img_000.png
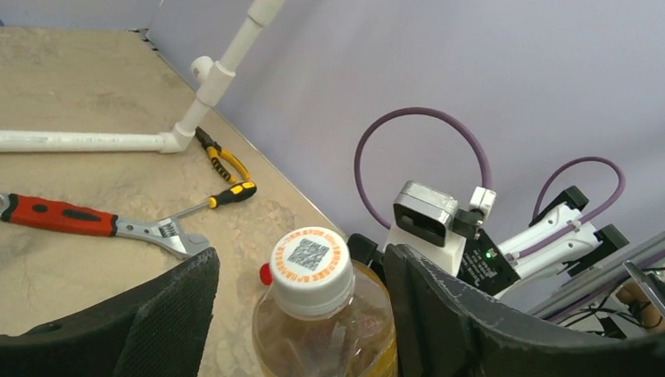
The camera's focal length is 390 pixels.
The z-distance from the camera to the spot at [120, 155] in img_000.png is 56.6 centimetres.
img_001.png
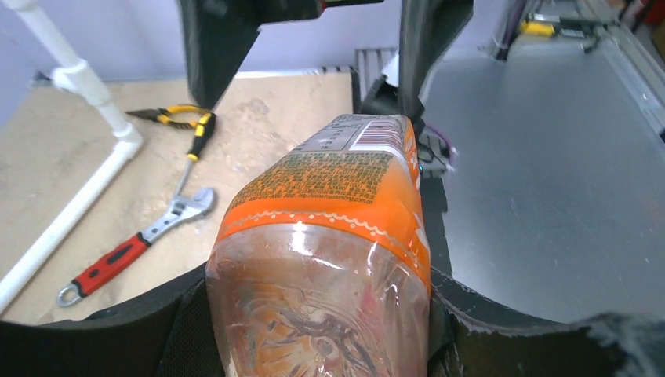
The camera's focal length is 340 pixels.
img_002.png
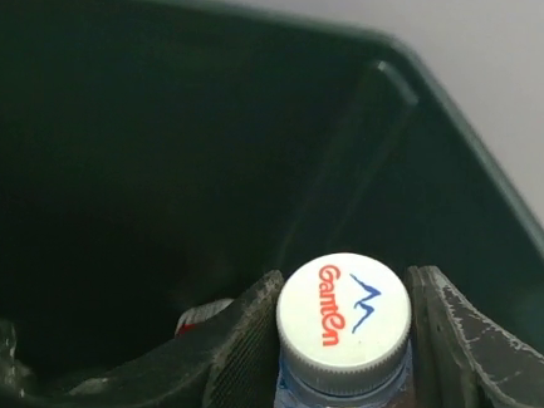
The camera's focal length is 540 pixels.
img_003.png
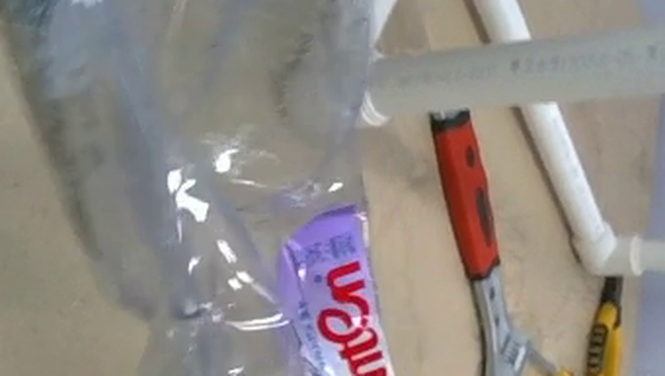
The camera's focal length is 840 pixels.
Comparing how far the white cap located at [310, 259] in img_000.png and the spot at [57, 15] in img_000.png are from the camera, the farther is the spot at [57, 15] in img_000.png.
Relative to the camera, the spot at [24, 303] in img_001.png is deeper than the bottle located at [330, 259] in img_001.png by 39.4 centimetres.
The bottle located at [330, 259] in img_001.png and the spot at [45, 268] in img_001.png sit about 61.5 centimetres from each other.
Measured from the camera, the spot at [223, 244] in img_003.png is 14.6 centimetres away.
